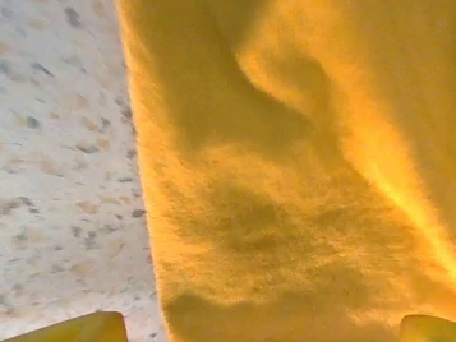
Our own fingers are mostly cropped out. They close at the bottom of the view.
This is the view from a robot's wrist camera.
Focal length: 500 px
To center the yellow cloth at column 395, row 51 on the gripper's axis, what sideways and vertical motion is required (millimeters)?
Depth aside, aligning with the yellow cloth needs a move of 25 mm to the right and 48 mm up.
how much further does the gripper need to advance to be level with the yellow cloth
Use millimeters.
Along the tool axis, the yellow cloth sits beyond the tool tip by 28 mm.
